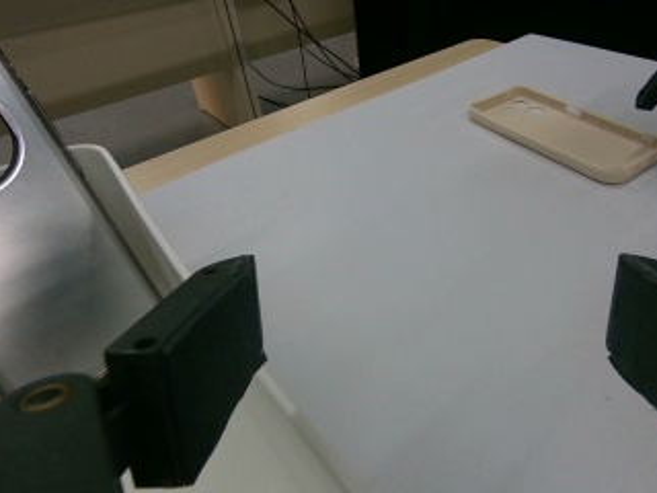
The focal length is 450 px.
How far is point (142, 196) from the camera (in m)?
0.356
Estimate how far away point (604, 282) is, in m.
0.264
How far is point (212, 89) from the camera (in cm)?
186.2
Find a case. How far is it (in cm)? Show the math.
Pixel: (571, 132)
Edge pixels: (478, 103), (651, 167)
Apparent size = sqrt((651 - 478)^2 + (167 - 103)^2) = 184 px
True size ≈ 17.2 cm
Depth = focal length * true size / apparent size = 450 * 17.2 / 184 = 42.1 cm
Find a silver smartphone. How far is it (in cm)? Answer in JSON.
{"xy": [37, 268], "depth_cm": 21.4}
